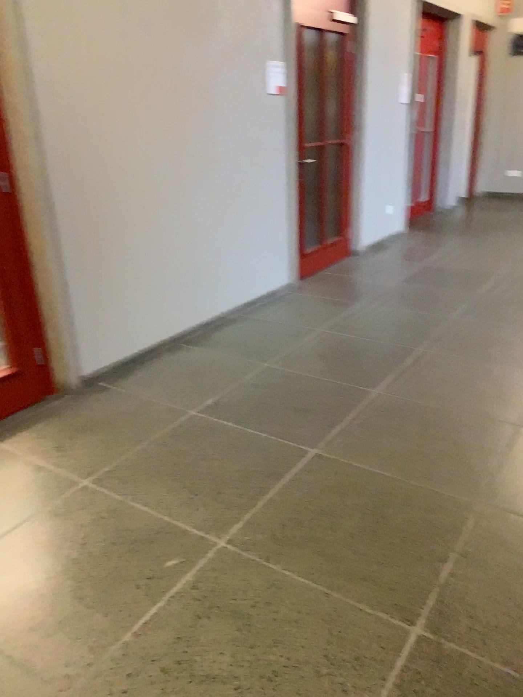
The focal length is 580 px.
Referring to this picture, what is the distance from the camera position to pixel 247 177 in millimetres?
4316

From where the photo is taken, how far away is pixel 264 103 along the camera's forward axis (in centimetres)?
433

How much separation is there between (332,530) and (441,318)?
2.39m

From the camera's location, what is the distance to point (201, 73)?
3670 mm

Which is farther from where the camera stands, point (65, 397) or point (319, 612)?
point (65, 397)

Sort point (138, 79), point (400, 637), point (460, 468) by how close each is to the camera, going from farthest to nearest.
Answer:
point (138, 79)
point (460, 468)
point (400, 637)

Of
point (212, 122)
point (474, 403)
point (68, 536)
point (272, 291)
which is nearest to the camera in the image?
point (68, 536)

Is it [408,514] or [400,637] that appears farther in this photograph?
[408,514]

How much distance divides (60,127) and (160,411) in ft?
4.87

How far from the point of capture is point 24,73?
263 cm

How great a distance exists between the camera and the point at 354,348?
3.56 meters

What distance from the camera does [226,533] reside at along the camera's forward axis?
2.02 metres

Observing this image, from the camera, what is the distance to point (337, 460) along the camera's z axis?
2.43 meters

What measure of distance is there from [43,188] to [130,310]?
3.02 ft

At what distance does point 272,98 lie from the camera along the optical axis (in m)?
4.41

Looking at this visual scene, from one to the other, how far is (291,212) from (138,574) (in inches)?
144

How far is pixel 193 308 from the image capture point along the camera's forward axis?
13.1 feet

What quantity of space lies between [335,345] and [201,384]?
93cm

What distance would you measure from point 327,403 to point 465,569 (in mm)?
1193

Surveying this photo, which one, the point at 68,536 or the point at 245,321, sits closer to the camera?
the point at 68,536

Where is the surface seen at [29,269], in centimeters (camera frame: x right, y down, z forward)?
(-115, -35, 288)

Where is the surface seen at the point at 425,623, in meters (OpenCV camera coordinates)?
(0.47, 0.80, 1.64)

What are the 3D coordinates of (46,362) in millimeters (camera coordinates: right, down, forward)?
(-1124, 112, 3035)
